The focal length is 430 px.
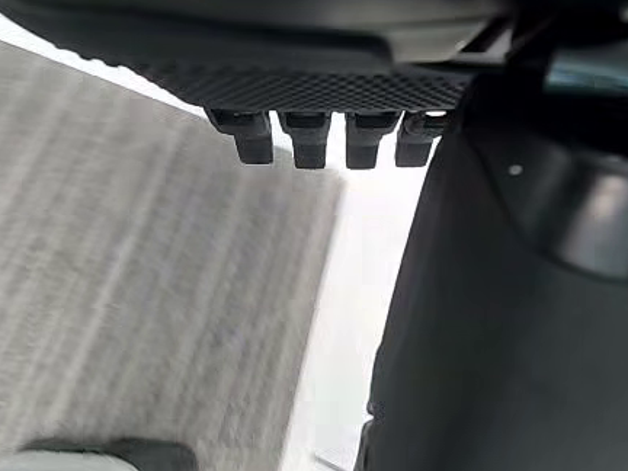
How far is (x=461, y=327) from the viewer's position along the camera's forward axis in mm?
60

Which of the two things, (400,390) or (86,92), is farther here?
(86,92)

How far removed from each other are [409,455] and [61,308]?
1.946 ft

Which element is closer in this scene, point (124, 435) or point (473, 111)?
point (473, 111)

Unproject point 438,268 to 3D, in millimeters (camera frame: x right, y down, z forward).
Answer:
(18, 5, 63)

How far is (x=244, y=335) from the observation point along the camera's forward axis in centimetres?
61.3

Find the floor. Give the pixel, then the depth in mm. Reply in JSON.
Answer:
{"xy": [69, 249], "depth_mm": 582}

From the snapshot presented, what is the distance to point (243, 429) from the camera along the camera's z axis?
582 millimetres

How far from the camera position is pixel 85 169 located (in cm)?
61.5

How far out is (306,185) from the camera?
0.704 meters

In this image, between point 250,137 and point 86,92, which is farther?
point 86,92

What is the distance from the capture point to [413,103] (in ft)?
0.245

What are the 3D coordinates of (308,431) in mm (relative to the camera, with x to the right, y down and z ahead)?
(-5, 229, 524)

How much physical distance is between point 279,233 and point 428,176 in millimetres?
607

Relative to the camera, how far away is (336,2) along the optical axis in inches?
1.83

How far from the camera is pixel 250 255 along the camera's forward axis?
64.8cm

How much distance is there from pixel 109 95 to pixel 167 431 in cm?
47.7

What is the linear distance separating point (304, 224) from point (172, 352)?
0.259 metres
